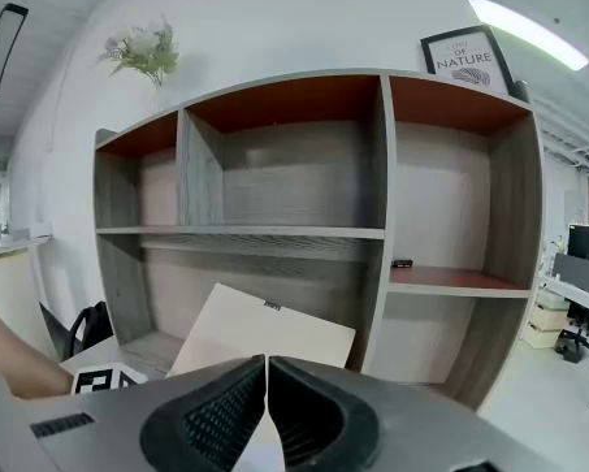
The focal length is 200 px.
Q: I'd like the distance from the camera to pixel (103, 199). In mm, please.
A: The depth is 363 millimetres.
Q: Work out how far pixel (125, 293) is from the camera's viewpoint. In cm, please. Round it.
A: Somewhere near 42 centimetres.
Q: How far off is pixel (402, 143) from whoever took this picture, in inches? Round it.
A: The camera is 13 inches from pixel (402, 143).
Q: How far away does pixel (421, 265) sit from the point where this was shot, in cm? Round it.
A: The camera is 35 centimetres from pixel (421, 265).
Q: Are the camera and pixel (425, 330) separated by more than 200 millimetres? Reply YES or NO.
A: YES
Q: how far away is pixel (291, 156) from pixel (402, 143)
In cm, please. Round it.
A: Roughly 21 centimetres.
